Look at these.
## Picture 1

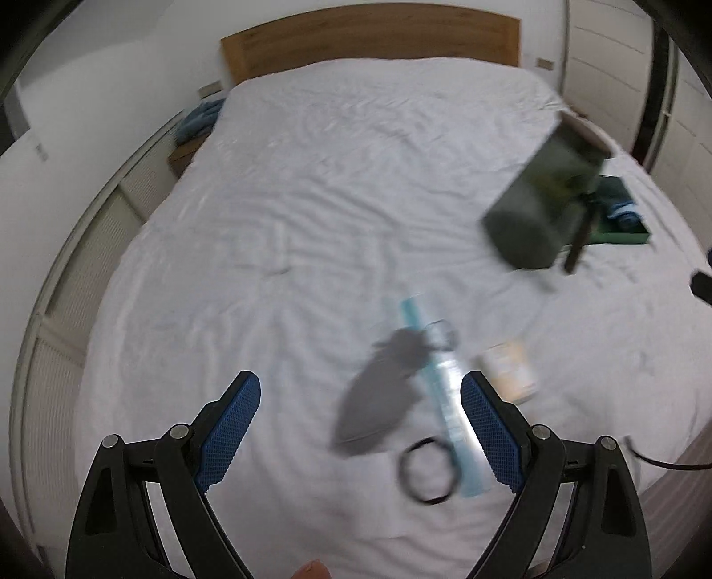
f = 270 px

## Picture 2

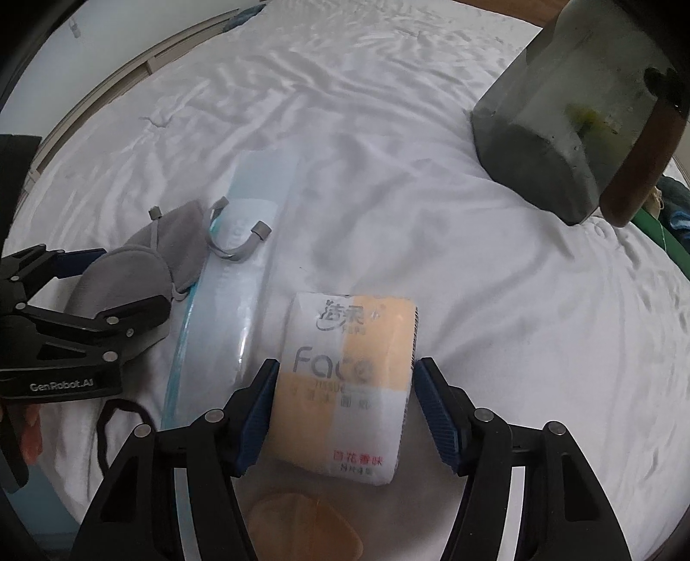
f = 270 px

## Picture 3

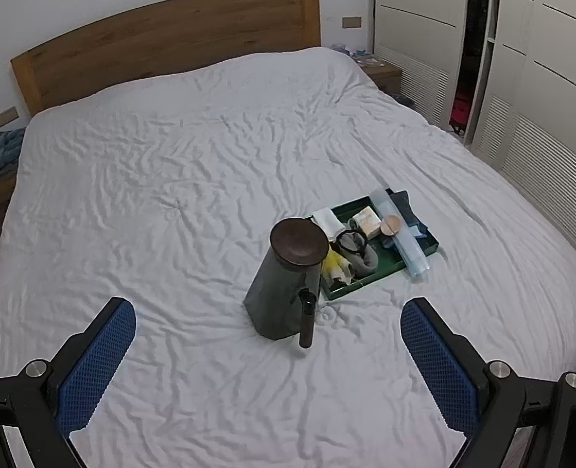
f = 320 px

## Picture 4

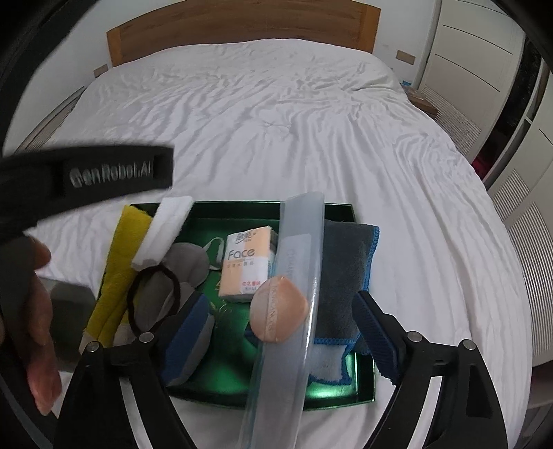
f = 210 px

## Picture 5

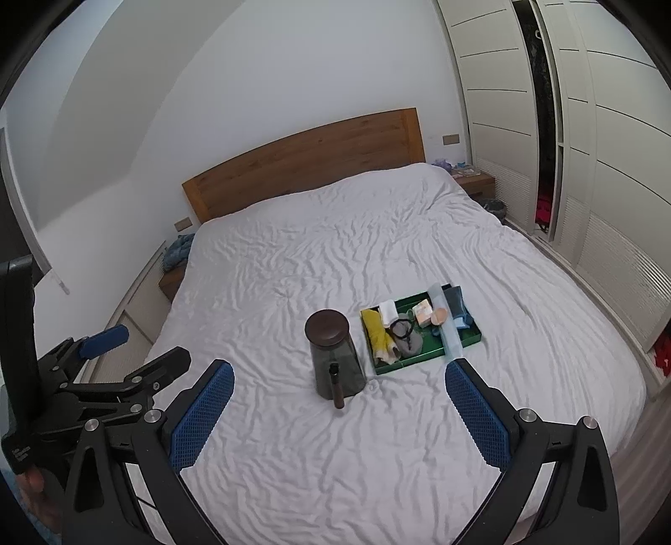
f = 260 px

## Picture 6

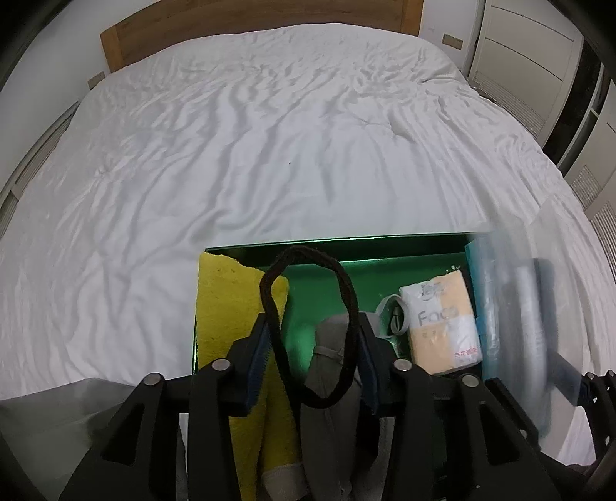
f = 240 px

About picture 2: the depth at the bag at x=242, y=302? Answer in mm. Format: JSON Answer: {"answer_mm": 134}
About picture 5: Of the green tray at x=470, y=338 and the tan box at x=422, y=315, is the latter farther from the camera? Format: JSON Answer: {"answer": true}
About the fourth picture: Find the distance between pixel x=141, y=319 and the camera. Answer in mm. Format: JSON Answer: {"answer_mm": 167}
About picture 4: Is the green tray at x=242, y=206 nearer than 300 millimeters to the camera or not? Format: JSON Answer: {"answer": true}
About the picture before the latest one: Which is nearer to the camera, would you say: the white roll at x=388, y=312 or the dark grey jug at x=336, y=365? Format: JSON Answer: {"answer": "dark grey jug"}
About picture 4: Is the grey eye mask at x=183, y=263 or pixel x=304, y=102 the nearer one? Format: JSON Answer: {"answer": "grey eye mask at x=183, y=263"}
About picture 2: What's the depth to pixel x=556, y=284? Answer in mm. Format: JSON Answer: {"answer_mm": 130}
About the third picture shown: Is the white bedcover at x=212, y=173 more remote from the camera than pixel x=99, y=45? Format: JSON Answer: {"answer": false}
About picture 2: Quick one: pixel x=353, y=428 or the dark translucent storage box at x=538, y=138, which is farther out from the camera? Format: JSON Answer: {"answer": "dark translucent storage box at x=538, y=138"}
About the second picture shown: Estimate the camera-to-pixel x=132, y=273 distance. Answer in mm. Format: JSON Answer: {"answer_mm": 127}
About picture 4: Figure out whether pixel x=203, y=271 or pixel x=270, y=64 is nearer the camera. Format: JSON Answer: {"answer": "pixel x=203, y=271"}
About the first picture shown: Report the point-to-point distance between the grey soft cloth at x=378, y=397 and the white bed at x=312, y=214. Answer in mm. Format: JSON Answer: {"answer_mm": 327}
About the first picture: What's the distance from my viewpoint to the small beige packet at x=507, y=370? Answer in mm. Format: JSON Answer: {"answer_mm": 268}
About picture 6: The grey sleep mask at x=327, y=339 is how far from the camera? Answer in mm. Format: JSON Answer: {"answer_mm": 141}
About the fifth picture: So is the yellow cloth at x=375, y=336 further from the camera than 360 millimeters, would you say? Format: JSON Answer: {"answer": true}
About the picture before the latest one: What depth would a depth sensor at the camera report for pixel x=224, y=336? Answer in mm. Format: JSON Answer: {"answer_mm": 1036}
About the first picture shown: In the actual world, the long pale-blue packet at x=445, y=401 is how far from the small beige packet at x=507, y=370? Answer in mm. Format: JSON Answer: {"answer_mm": 80}
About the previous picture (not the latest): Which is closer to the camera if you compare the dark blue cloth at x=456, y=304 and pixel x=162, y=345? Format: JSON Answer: {"answer": "dark blue cloth at x=456, y=304"}
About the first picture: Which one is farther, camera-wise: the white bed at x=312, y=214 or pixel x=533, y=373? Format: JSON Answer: {"answer": "white bed at x=312, y=214"}
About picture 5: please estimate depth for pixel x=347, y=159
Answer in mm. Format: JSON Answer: {"answer_mm": 1847}
